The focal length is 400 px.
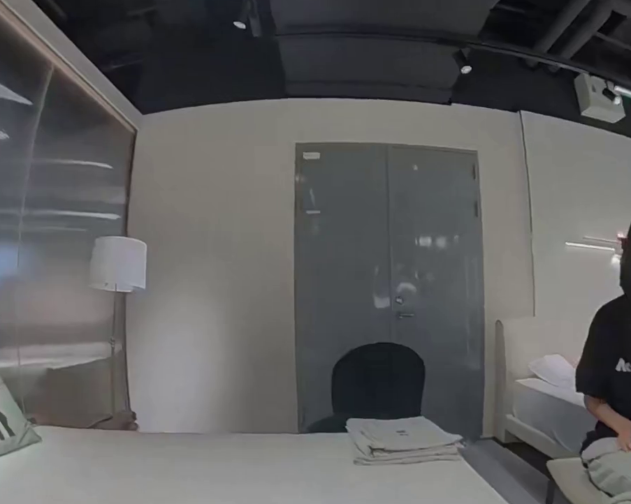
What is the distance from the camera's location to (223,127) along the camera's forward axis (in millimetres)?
3223

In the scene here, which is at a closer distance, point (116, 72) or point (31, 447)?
point (31, 447)

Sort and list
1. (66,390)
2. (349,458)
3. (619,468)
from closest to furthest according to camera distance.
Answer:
(619,468)
(349,458)
(66,390)

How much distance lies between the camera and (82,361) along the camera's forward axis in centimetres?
229.8

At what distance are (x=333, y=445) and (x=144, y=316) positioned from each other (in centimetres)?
228.9

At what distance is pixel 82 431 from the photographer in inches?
49.65

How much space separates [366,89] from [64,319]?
8.950 ft

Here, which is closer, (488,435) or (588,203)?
(488,435)

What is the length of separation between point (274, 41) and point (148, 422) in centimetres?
292.6

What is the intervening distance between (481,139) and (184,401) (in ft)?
10.300

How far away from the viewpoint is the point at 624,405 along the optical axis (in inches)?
31.88

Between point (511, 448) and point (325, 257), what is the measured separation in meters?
1.944

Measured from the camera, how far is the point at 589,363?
0.929 metres

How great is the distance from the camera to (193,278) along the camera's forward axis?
9.681 feet

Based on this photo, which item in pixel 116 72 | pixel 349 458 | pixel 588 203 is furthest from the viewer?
pixel 116 72

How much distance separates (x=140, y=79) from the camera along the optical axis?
11.200 feet

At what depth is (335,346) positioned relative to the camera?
9.210ft

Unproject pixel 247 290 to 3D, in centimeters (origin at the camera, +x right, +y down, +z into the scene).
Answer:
(-49.9, 26.6, 291.2)

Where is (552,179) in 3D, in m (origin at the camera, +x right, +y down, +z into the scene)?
(1.951, -0.735, 3.001)

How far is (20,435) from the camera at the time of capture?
1.026 metres

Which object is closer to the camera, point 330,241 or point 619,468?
point 619,468

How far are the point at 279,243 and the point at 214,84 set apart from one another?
1598 millimetres

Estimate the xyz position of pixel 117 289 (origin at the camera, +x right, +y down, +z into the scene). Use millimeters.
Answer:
(-1212, 164, 2276)
